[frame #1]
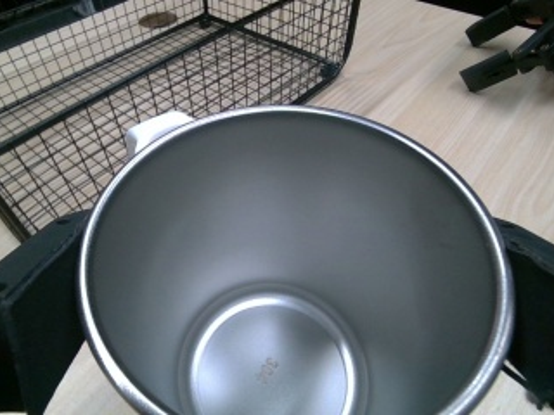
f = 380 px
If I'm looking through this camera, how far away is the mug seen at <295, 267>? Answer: Maybe 0.119 meters.
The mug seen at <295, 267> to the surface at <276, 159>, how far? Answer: 0.036 meters or so.
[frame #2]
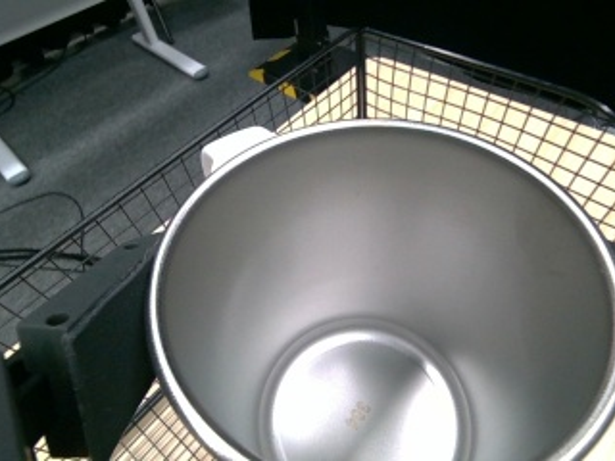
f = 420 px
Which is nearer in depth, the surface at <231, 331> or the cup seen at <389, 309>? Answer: The surface at <231, 331> is closer to the camera.
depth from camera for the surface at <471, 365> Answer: Looks like 0.102 meters.
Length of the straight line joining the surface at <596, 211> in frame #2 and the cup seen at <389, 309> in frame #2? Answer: Around 0.335 meters, point to point.
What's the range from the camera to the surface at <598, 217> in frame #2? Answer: I'd estimate 0.352 meters.
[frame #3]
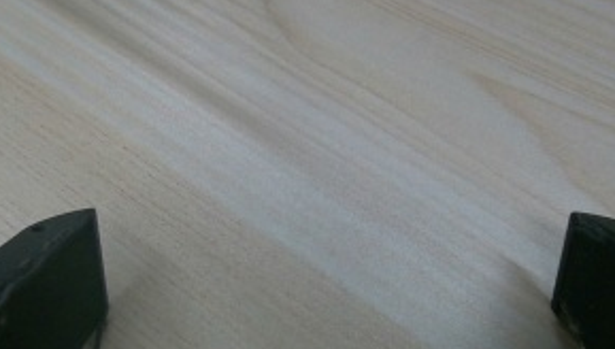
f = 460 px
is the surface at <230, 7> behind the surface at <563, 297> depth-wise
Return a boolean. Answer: True
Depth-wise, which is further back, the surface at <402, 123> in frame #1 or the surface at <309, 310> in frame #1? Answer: My answer is the surface at <402, 123> in frame #1.
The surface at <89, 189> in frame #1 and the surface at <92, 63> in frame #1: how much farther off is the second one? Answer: The surface at <92, 63> in frame #1 is farther by 0.126 meters.
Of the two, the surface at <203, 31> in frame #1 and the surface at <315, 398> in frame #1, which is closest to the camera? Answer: Going with the surface at <315, 398> in frame #1.
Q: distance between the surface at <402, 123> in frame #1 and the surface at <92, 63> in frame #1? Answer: I get 0.332 meters.
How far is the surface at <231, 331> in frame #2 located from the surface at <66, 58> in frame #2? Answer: My estimate is 2.380 meters.
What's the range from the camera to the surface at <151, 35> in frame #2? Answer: Depth: 1.880 meters.
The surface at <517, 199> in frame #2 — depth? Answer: It's 0.090 meters away.
